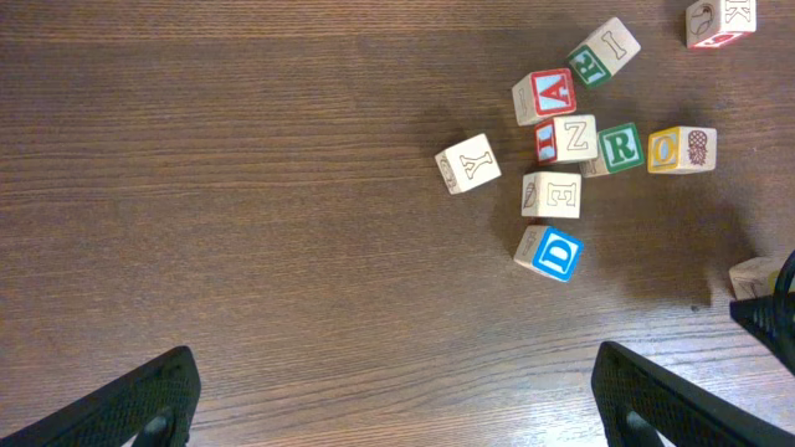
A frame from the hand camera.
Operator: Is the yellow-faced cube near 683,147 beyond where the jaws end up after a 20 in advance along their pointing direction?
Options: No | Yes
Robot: No
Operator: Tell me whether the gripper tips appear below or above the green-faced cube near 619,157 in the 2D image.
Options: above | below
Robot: below
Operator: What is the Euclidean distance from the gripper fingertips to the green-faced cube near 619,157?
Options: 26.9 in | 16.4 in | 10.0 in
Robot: 10.0 in
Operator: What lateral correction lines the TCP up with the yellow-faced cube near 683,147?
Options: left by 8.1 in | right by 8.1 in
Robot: right by 8.1 in
